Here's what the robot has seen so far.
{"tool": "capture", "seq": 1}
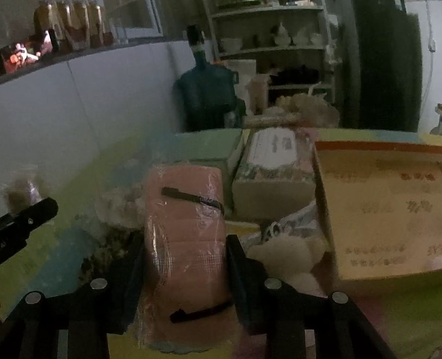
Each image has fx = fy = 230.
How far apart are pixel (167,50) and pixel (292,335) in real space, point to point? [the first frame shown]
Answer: 109.3 cm
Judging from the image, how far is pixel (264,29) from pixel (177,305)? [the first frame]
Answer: 219.8 cm
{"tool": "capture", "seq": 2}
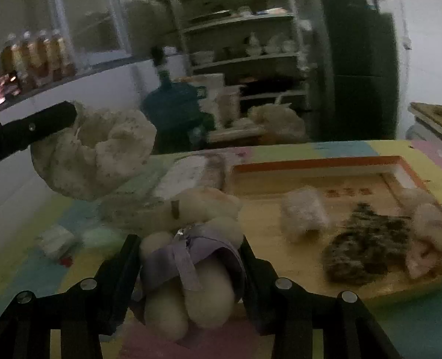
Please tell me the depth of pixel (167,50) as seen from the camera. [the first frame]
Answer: 90.2 cm
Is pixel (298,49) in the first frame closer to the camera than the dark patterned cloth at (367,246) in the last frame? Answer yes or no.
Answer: no
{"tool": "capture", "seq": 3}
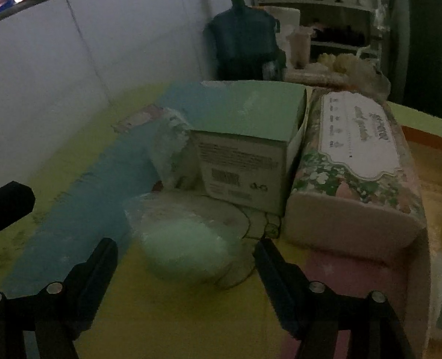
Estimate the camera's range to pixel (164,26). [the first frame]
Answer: 103.4 cm
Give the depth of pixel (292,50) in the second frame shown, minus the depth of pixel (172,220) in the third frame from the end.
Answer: 153.3 cm
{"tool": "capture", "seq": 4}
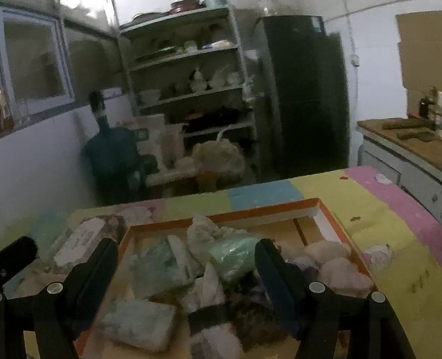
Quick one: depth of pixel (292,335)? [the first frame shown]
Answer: 5.2 cm
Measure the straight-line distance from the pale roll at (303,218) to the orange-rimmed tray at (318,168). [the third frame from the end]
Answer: 13.3 cm
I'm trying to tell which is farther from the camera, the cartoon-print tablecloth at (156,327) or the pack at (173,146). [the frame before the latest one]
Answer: the pack
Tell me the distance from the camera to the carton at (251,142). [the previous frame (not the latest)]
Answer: 12.9 cm
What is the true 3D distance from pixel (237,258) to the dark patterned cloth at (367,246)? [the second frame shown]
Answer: 16.8 cm
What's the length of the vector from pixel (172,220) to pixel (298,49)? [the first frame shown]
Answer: 215.6 cm
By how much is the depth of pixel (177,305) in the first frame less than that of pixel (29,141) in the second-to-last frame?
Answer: 17.4 cm
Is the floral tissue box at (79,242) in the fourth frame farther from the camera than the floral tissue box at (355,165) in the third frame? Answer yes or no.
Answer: yes
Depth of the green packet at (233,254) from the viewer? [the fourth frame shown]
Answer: 21.0 cm
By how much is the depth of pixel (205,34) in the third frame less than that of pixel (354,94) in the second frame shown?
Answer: 79.0 cm
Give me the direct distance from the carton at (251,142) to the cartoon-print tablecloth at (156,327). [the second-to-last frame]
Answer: 12.7 cm
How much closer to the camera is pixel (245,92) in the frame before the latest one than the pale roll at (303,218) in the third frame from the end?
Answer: 5.9 cm
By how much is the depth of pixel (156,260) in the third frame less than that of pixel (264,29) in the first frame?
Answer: 160.1 cm
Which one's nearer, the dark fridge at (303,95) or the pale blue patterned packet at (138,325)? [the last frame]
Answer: the pale blue patterned packet
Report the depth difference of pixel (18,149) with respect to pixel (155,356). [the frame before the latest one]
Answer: 14.2 cm
